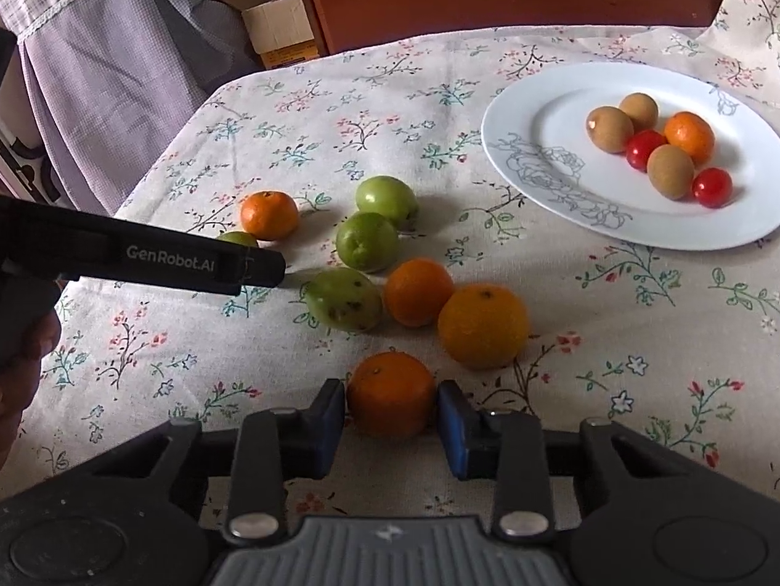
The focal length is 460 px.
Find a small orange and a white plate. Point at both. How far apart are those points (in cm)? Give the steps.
Small orange: at (269, 214), depth ≈ 24.6 cm
White plate: at (536, 139), depth ≈ 26.4 cm
Gap across the image ≈ 16.5 cm
Depth gap = 26.4 - 24.6 = 1.8 cm
Straight-line distance = √(gap across the image² + depth gap²) = √(16.5² + 1.8²) = 16.6 cm
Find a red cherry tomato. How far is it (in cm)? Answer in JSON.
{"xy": [714, 184], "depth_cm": 19.1}
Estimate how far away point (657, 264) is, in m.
0.189
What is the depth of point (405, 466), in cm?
15.7
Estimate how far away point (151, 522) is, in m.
0.052
